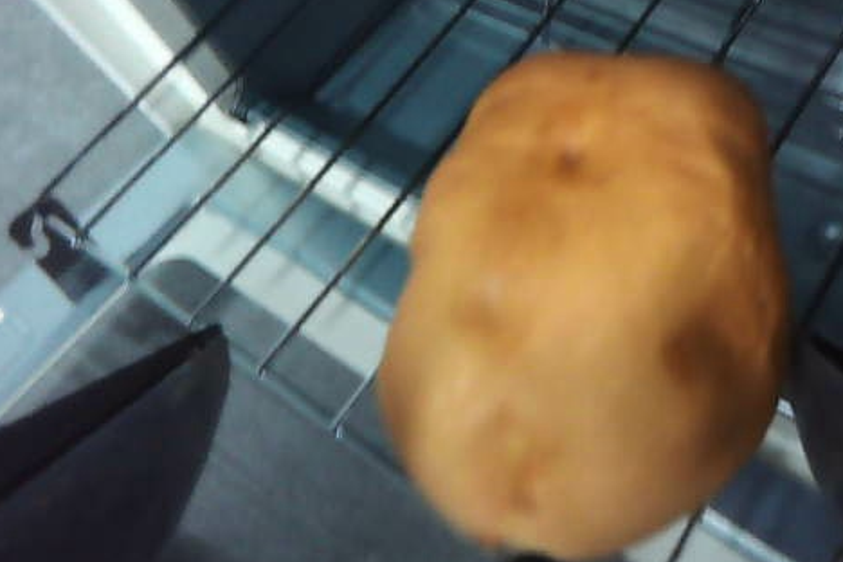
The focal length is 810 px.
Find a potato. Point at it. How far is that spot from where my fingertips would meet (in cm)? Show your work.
Where the fingertips would meet: at (521, 346), depth: about 13.4 cm
Potato: at (589, 303), depth: about 11.2 cm
Forward = object depth - fingertip depth = 11.2 - 13.4 = -2.2 cm
Right of the fingertips: about 0.9 cm
Down from the fingertips: about -1.0 cm
Total distance = sqrt(forward^2 + right^2 + down^2) = sqrt((-2.2)^2 + 0.9^2 + (-1.0)^2) = 2.6 cm
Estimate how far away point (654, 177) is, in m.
0.117
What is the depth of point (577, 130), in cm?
12.6
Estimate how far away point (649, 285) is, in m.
0.112
